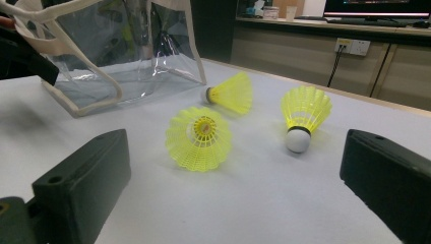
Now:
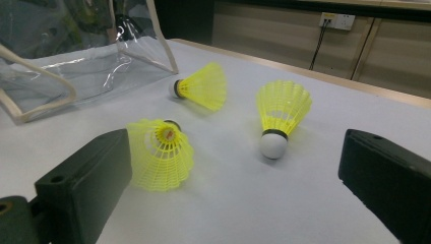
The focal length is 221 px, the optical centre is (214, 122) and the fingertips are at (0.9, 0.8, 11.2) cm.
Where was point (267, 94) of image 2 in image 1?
[291, 97]
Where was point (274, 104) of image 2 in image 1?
[298, 105]
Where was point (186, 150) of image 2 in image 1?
[223, 139]
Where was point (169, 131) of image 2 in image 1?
[206, 126]
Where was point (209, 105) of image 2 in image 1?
[237, 109]
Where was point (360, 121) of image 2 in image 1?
[377, 128]
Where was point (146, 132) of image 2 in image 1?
[189, 123]
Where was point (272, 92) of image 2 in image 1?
[296, 95]
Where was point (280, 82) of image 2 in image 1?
[303, 88]
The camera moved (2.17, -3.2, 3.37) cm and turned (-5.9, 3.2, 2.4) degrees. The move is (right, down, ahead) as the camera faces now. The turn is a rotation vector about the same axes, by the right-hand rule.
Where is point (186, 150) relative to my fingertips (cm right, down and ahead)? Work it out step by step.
Same point in image 1: (223, 139)
Lens distortion: small
Corrected for the turn = (223, 139) rotated by (5.9, -3.2, -2.4) degrees = (211, 116)
Shift in y = 116 - 150 = -34 px
Pixels from centre = 116 - 122 = -6 px
Depth = (focal length × move down - pixels from centre × move ahead) / shift = (221 × (-3.2) - (-6) × 3.37) / (-34) = (-707.2 - (-20.22)) / (-34) = -686.98 / (-34) = 20.2 cm
Right of the camera = (x - centre x) × depth / focal length = (186 - 214) × 20.2 / 221 = -2.6 cm
Down from the camera = (y - centre y) × depth / focal length = (150 - 122) × 20.2 / 221 = 2.6 cm
Offset = (right, down, depth) - fingertips = (-2.6, 2.6, 20.2) - (0.9, 0.8, 11.2) = (-3.5, 1.8, 9.0) cm
If I closed now, would that point be between the fingertips? no
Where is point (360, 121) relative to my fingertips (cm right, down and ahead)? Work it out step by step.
Same point in image 1: (377, 128)
Lens distortion: small
Corrected for the turn = (377, 128) rotated by (5.9, -3.2, -2.4) degrees = (359, 99)
Shift in y = 99 - 121 = -22 px
Pixels from centre = 99 - 122 = -23 px
Depth = (focal length × move down - pixels from centre × move ahead) / shift = (221 × (-3.2) - (-23) × 3.37) / (-22) = (-707.2 - (-77.51)) / (-22) = -629.69 / (-22) = 28.6 cm
Right of the camera = (x - centre x) × depth / focal length = (360 - 214) × 28.6 / 221 = 18.9 cm
Down from the camera = (y - centre y) × depth / focal length = (121 - 122) × 28.6 / 221 = -0.1 cm
Offset = (right, down, depth) - fingertips = (18.9, -0.1, 28.6) - (0.9, 0.8, 11.2) = (18.0, -0.9, 17.4) cm
If I closed now, would that point be between the fingertips? no
